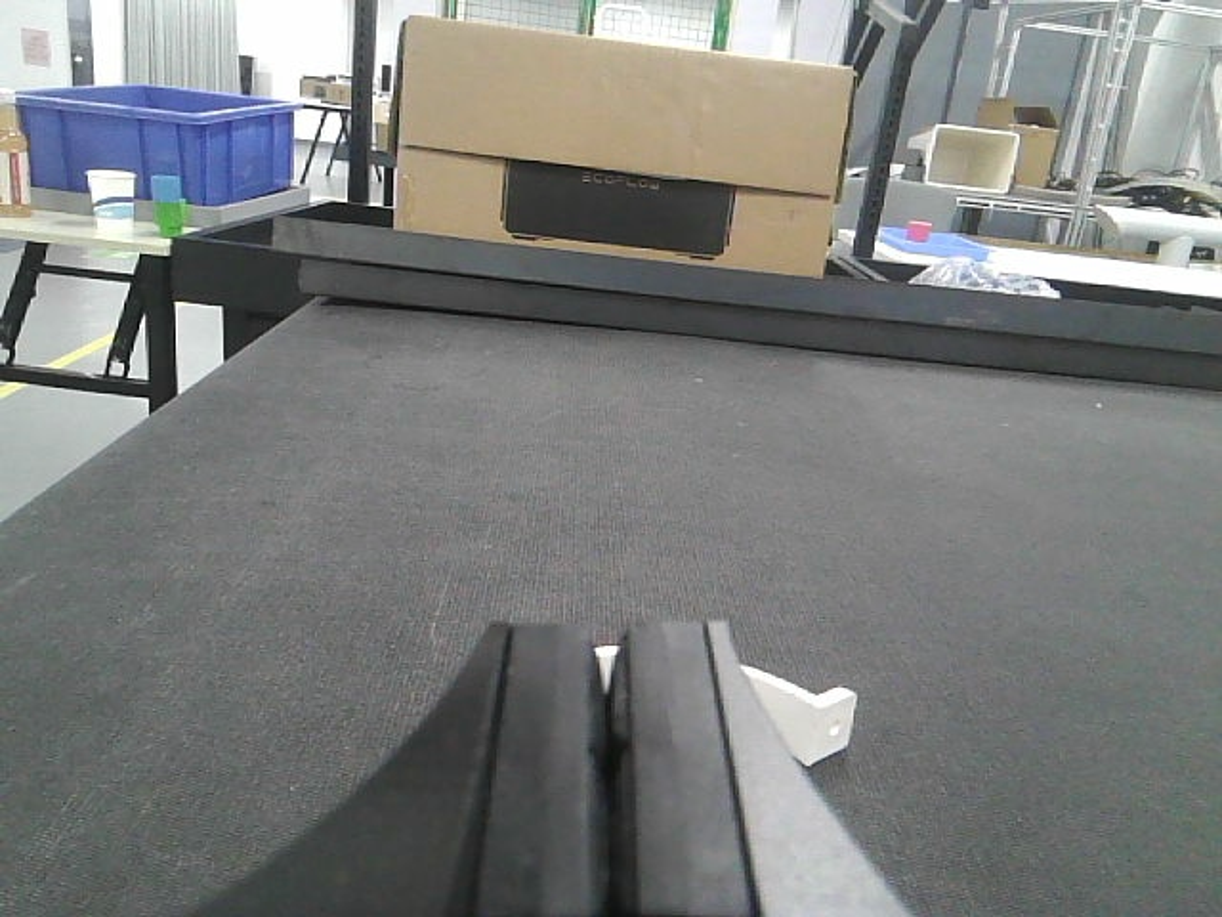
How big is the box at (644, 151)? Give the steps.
Real size ≈ 44.9 cm
Opposite edges: (399, 121), (839, 175)
Apparent size = √((839 − 399)² + (175 − 121)²) = 443 px
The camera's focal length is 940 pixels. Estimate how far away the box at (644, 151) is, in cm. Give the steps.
Depth = focal length × real size ÷ apparent size = 940 × 44.9 ÷ 443 = 95.3 cm
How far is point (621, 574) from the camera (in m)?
0.485
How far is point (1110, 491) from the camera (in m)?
0.676
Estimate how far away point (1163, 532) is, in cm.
61.7
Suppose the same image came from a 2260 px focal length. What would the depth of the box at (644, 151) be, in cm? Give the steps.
Depth = focal length × real size ÷ apparent size = 2260 × 44.9 ÷ 443 = 229.1 cm
